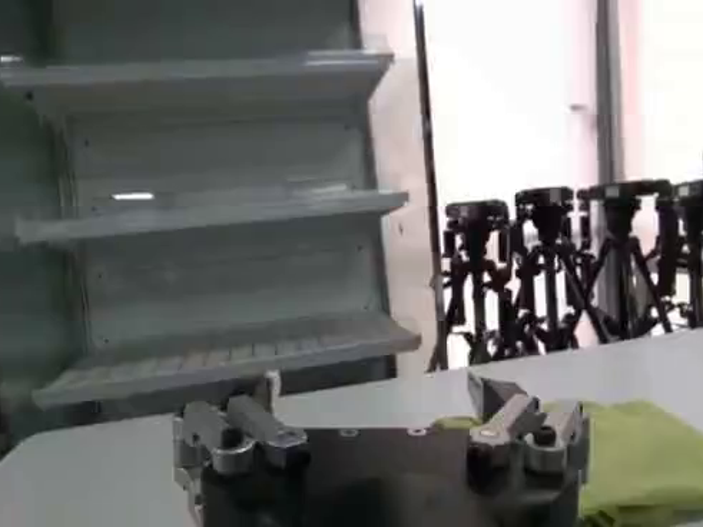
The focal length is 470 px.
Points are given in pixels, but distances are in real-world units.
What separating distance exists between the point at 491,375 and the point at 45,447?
61.8 cm

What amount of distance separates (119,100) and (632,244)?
156.9 cm

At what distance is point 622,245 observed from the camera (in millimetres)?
1523

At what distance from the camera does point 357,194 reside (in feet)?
3.855

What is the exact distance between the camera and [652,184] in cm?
141.6

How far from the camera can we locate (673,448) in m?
0.438

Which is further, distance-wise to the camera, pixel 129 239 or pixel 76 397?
pixel 129 239

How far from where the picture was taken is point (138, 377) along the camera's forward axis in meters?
1.083

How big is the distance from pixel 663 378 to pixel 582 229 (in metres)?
1.166

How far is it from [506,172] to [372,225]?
69.2 centimetres

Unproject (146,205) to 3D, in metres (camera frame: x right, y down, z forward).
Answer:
(-0.606, -0.171, 1.390)

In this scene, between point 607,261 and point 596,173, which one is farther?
point 596,173

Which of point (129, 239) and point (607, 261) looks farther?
point (607, 261)

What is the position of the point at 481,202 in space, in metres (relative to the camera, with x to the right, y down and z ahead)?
(0.359, -0.167, 1.311)

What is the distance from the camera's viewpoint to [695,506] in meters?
0.363

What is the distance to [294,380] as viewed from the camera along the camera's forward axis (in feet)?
4.804

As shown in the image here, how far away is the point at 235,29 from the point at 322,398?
1225 mm

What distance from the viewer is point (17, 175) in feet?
3.574

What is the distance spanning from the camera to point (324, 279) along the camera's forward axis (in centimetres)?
151.1

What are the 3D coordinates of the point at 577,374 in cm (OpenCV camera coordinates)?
(32.4, 15.9, 67.6)

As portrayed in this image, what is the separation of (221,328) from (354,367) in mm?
433

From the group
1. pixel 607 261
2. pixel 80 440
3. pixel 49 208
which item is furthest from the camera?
pixel 607 261

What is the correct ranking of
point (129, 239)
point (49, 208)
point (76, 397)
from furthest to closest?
point (129, 239)
point (49, 208)
point (76, 397)
